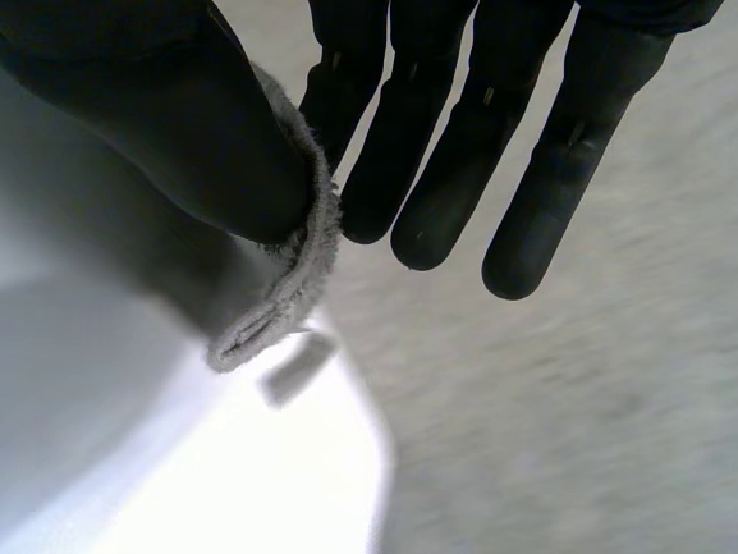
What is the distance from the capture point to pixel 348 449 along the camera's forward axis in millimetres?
489

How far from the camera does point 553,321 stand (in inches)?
21.88

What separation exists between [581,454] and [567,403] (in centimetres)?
6.6

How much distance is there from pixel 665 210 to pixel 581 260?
3.69 inches

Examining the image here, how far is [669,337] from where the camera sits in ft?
1.77

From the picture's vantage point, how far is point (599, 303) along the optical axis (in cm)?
54.4

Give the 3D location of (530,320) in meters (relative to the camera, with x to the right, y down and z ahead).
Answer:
(0.178, 0.048, 0.559)

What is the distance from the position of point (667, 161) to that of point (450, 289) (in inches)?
9.84

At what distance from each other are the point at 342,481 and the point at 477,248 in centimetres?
27.7

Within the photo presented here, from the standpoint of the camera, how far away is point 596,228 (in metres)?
0.53

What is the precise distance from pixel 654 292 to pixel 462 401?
23.8 cm

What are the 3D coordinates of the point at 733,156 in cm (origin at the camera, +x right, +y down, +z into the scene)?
(35.4, -11.7, 49.3)

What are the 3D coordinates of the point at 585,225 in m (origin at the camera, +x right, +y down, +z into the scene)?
(0.225, -0.053, 0.530)

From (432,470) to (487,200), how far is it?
0.33m

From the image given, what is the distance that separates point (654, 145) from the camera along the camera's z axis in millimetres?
503

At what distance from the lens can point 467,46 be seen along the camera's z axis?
0.52m

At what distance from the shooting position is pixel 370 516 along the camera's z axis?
1.578 feet

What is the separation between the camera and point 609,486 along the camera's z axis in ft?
1.92
